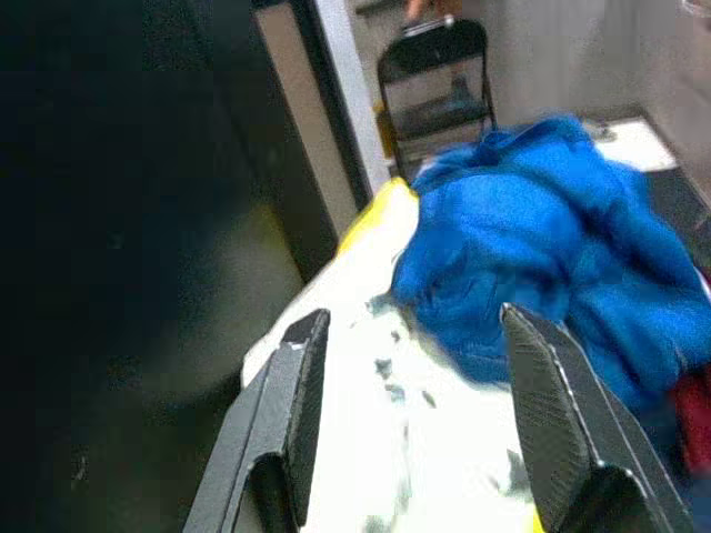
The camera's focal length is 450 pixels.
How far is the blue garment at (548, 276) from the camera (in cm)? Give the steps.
True size ≈ 15.1 cm
Endpoints: (437, 339), (656, 217)
Size in the image = √((656 − 437)² + (339 − 217)²) = 251 px
Depth = focal length × true size ÷ size in the image = 450 × 15.1 ÷ 251 = 27.1 cm
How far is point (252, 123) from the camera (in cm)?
37.8
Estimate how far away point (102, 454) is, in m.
0.200
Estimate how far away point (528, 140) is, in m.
0.333
